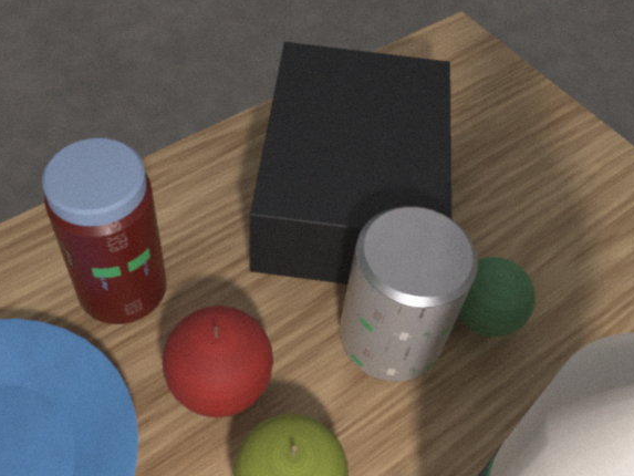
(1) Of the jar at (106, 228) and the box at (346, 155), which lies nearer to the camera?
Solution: jar
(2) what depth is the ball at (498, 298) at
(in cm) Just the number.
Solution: 50
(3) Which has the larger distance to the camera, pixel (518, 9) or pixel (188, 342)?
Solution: pixel (518, 9)
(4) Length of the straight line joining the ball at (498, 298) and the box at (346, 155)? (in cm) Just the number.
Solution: 15
